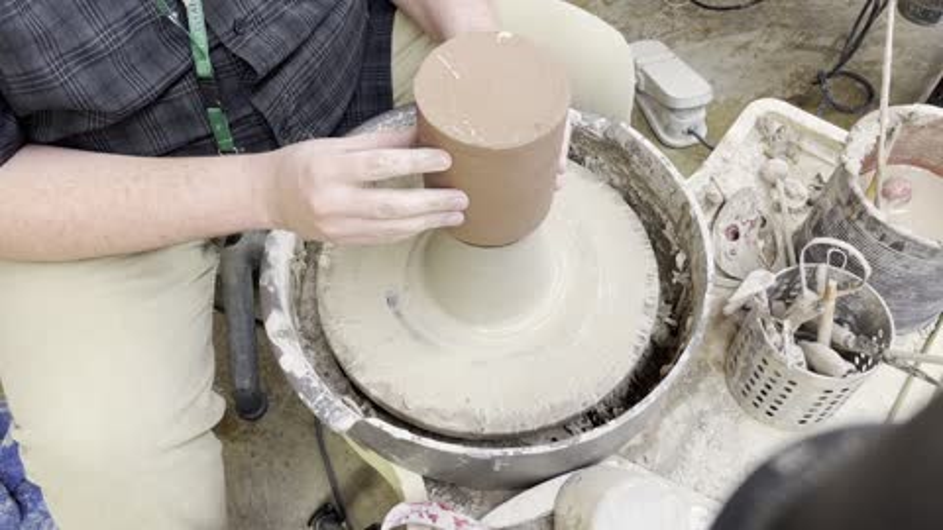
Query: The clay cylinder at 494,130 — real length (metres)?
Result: roughly 0.162 m
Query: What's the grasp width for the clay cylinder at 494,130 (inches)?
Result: roughly 4.4 in
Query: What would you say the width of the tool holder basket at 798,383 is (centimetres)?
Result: roughly 11.5 cm
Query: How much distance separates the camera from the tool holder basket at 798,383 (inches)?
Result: roughly 44.4 in
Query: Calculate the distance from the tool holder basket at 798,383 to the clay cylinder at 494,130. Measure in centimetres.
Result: roughly 35.8 cm
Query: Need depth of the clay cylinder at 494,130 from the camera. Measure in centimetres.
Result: roughly 99.2 cm
